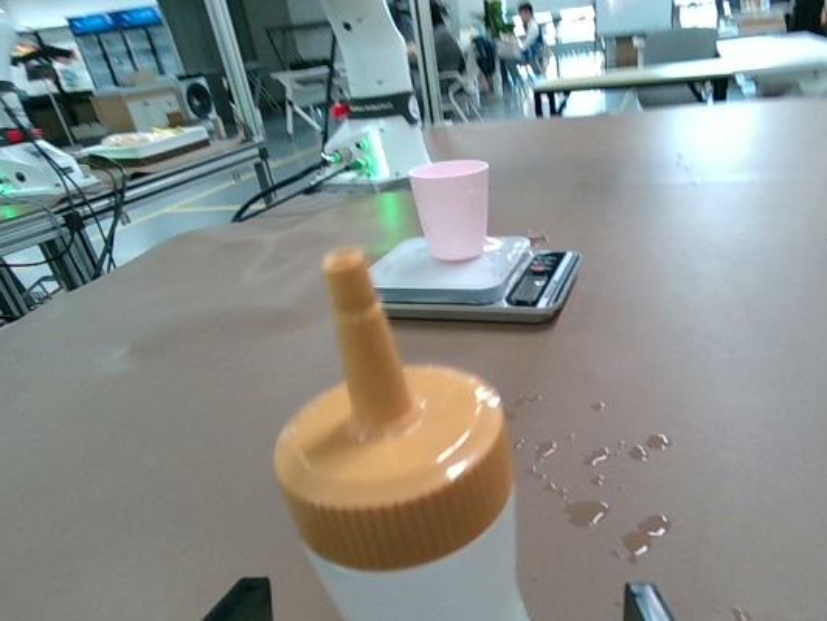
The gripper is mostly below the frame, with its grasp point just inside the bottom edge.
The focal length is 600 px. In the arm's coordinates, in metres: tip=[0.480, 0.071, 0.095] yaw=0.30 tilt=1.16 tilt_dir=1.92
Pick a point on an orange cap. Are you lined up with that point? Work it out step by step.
Orange cap: at (393, 466)
Spot straight below the gripper: (453, 594)
Error right in the picture ≈ -0.003 m
Error up in the picture ≈ -0.016 m (measured in the arm's xy plane; from this camera angle, the point appears above the landing spot)
Picture right, in the arm's axes = (cos(yaw), sin(yaw)) = (cos(0.30), sin(0.30)) = (0.955, 0.296)
Picture up, in the arm's axes = (-sin(yaw), cos(yaw)) = (-0.296, 0.955)
Move = error right × picture right + error up × picture up = -0.003 × (0.955, 0.296) + (-0.016) × (-0.296, 0.955) = (0.002, -0.016) m
Goal = tip + move = (0.480, 0.071) + (0.002, -0.016) = (0.482, 0.055) m
Distance to move = √(0.002² + (-0.016)²) = 0.016 m
Lined up (within 0.02 m)? 0.016 < 0.02, so yes
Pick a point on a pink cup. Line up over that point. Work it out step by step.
Pink cup: at (449, 187)
Spot straight below the gripper: (453, 594)
Error right in the picture ≈ -0.021 m
Error up in the picture ≈ 0.440 m
Picture right, in the arm's axes = (cos(yaw), sin(yaw)) = (cos(0.30), sin(0.30)) = (0.955, 0.296)
Picture up, in the arm's axes = (-sin(yaw), cos(yaw)) = (-0.296, 0.955)
Move = error right × picture right + error up × picture up = -0.021 × (0.955, 0.296) + 0.440 × (-0.296, 0.955) = (-0.150, 0.414) m
Goal = tip + move = (0.480, 0.071) + (-0.150, 0.414) = (0.330, 0.485) m
Distance to move = √((-0.150)² + 0.414²) = 0.440 m
Lined up before the move (within 0.02 m)? 0.440 ≥ 0.02, so no
